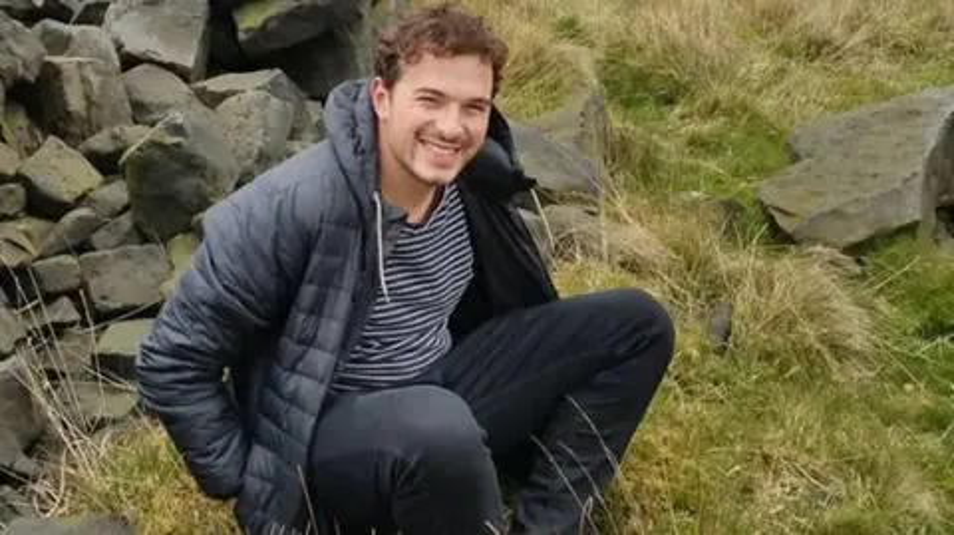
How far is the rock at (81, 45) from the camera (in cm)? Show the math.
Opposite edges: (32, 31), (116, 51)
True size ≈ 35.8 cm
Apparent size = √((116 − 32)² + (51 − 31)²) = 86 px
Focal length ≈ 1520 px
Distance from the camera = focal length × true size ÷ apparent size = 1520 × 35.8 ÷ 86 = 632.7 cm
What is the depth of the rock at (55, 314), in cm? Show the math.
Opposite edges: (25, 326), (76, 307)
True size ≈ 18.8 cm
Apparent size = √((76 − 25)² + (326 − 307)²) = 54 px
Distance from the camera = focal length × true size ÷ apparent size = 1520 × 18.8 ÷ 54 = 529.2 cm
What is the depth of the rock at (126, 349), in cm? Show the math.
Opposite edges: (145, 318), (124, 379)
True size ≈ 21.8 cm
Apparent size = √((145 − 124)² + (379 − 318)²) = 65 px
Distance from the camera = focal length × true size ÷ apparent size = 1520 × 21.8 ÷ 65 = 509.8 cm
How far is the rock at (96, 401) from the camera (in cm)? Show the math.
Opposite edges: (55, 393), (137, 401)
True size ≈ 27.1 cm
Apparent size = √((137 − 55)² + (401 − 393)²) = 82 px
Distance from the camera = focal length × true size ÷ apparent size = 1520 × 27.1 ÷ 82 = 502.3 cm
